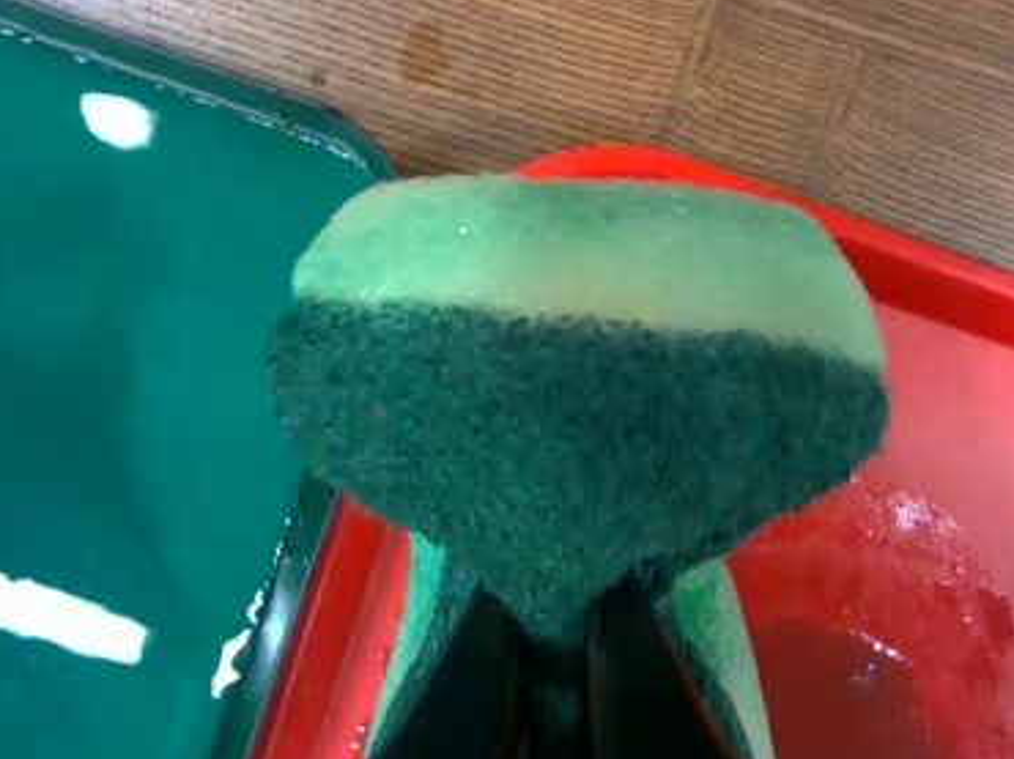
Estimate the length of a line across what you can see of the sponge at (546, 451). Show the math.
Real span ≈ 4.9 cm
Edges: (284, 411), (817, 494)
Apparent span = sqrt((817 - 284)^2 + (494 - 411)^2) = 539 px
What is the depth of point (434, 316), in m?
0.074
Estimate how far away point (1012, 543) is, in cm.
22.3
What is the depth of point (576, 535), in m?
0.077
